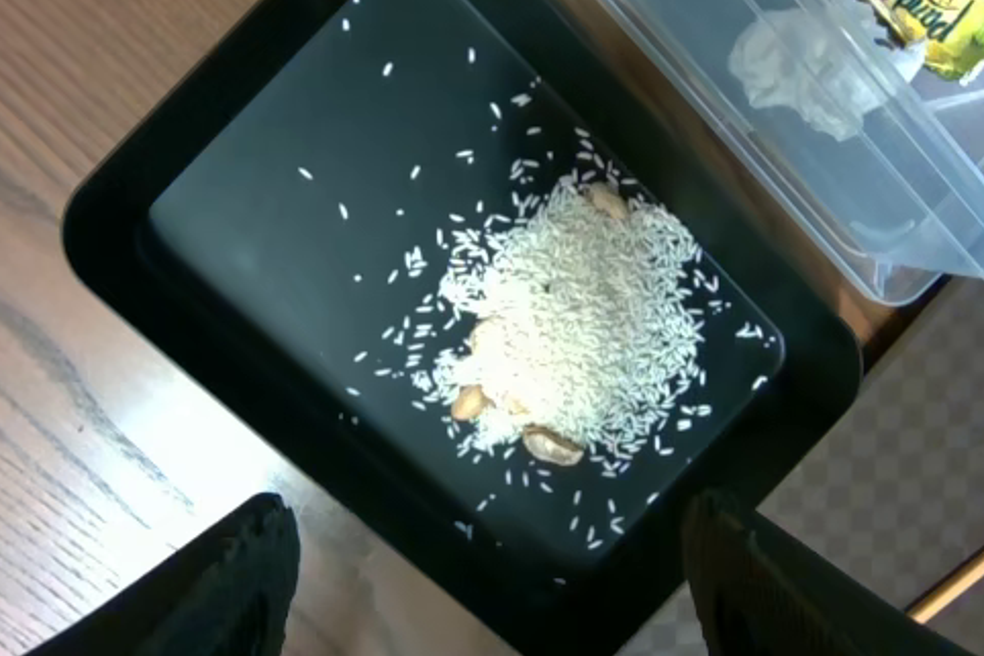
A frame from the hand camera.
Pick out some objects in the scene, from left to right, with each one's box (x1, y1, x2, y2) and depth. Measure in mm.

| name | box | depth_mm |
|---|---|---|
| white rice pile | [431, 178, 700, 454] | 292 |
| brown peanut | [451, 384, 490, 421] | 290 |

